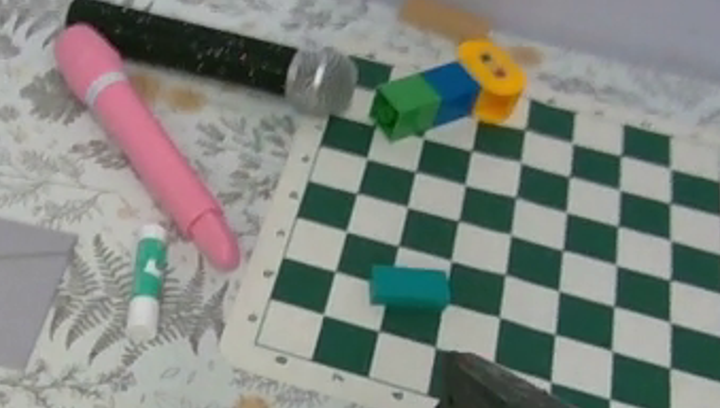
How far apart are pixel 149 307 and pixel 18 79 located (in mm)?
247

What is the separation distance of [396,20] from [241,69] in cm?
17.1

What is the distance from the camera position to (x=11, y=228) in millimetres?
601

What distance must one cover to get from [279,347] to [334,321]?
0.043m

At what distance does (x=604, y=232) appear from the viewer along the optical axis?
0.702 meters

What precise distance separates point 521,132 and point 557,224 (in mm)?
92

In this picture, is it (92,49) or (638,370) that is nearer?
(638,370)

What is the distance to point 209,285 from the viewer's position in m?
0.604

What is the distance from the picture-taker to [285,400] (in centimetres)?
56.1

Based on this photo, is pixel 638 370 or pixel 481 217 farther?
pixel 481 217

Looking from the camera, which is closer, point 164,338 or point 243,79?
point 164,338

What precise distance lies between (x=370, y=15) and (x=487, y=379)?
0.714m

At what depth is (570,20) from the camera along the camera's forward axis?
2.734 ft

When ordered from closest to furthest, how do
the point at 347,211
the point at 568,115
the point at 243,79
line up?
the point at 347,211
the point at 243,79
the point at 568,115

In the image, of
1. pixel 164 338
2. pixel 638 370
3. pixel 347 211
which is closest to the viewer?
pixel 164 338

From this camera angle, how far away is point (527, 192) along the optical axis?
0.715m

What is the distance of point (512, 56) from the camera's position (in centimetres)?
81.8

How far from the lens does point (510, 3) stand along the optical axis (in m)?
0.831

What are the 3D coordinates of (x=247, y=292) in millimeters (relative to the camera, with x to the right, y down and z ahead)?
(-75, 58, 606)

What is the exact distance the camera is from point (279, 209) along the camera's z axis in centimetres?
65.8

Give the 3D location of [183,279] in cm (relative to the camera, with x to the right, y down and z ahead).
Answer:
(-11.8, 5.0, 60.4)

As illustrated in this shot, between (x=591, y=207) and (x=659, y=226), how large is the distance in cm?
4.9

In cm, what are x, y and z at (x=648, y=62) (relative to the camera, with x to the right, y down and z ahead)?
(23.8, -11.8, 84.8)
